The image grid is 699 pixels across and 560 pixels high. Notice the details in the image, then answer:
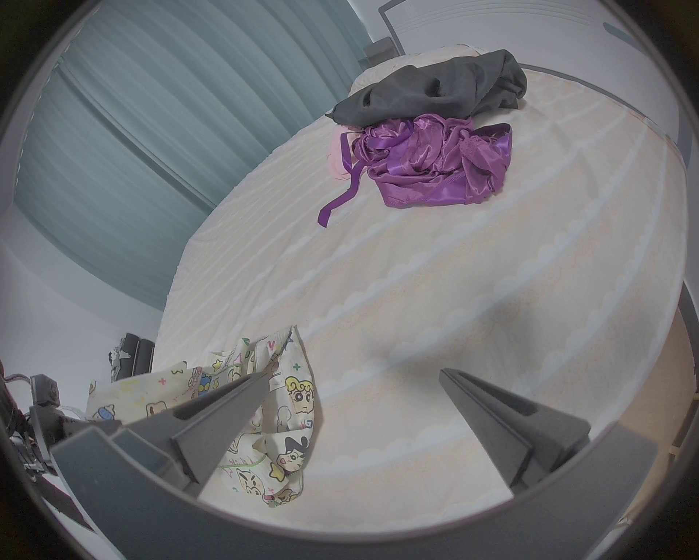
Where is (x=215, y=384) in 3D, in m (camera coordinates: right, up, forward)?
(-0.180, -0.139, 0.202)

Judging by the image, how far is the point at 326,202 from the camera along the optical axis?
338 millimetres

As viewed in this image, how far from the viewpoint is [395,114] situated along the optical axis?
0.24 m

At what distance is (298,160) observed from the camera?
0.58 meters

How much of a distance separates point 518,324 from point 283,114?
1557 millimetres

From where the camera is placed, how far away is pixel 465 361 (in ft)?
0.44

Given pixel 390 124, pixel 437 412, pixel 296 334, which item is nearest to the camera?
pixel 437 412

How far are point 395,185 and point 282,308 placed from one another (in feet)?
0.80

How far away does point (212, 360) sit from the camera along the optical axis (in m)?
0.27

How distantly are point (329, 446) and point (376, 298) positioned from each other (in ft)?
0.53

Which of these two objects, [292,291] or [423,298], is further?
[292,291]

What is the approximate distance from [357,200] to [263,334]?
257 millimetres

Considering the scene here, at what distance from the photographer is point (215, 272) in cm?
48.9

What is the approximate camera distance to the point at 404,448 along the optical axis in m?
0.12

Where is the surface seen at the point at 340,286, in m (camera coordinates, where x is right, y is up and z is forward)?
(-0.010, -0.007, 0.233)

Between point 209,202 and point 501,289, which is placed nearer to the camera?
point 501,289

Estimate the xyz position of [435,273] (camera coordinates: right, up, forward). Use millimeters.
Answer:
(87, 7, 182)

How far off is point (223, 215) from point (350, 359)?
3.131 ft

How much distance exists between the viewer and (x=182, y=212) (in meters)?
1.15

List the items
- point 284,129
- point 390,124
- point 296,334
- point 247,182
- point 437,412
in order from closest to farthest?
point 437,412
point 296,334
point 390,124
point 247,182
point 284,129

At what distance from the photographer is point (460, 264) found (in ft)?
0.56

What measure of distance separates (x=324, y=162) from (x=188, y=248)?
1.15 meters

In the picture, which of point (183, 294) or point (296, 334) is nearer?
point (296, 334)
